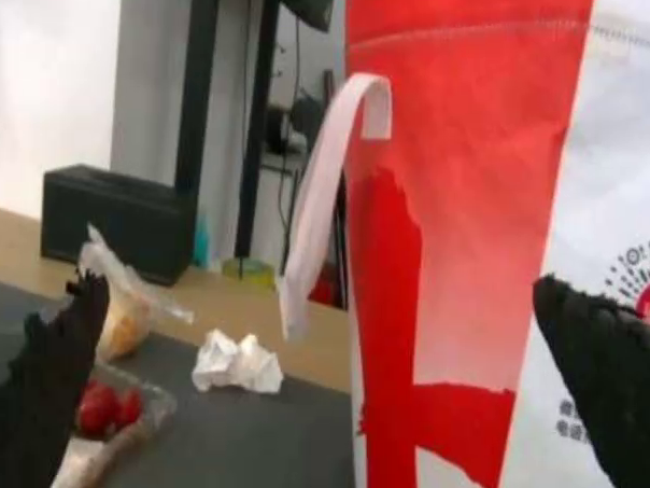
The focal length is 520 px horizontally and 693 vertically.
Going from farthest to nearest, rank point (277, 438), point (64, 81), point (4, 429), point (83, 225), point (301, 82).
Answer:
point (301, 82) > point (64, 81) > point (83, 225) > point (277, 438) > point (4, 429)

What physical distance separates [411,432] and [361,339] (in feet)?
0.197

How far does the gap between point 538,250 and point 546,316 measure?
0.310 feet

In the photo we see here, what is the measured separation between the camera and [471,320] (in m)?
0.220

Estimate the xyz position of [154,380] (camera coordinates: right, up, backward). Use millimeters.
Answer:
(-172, -103, -512)

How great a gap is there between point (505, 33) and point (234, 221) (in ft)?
4.485

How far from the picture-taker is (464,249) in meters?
0.224

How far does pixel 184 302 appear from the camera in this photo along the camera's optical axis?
2.387ft

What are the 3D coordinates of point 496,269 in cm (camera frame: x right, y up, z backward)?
(6.8, -0.8, -21.5)

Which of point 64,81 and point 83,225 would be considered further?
point 64,81

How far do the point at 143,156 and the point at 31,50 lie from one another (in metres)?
0.229

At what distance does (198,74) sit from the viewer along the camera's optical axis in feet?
3.130

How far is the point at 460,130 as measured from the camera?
228 millimetres

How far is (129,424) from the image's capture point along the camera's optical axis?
1.317ft

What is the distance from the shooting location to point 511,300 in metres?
0.212

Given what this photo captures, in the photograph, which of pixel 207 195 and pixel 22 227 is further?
pixel 207 195

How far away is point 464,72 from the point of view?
8.94 inches

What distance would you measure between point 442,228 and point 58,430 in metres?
0.173

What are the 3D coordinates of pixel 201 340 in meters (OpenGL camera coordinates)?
(-0.149, -0.088, -0.623)

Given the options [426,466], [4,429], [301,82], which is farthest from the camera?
[301,82]

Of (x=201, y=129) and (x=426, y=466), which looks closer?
(x=426, y=466)

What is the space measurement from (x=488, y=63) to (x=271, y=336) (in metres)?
0.513

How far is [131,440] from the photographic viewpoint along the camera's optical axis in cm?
40.8
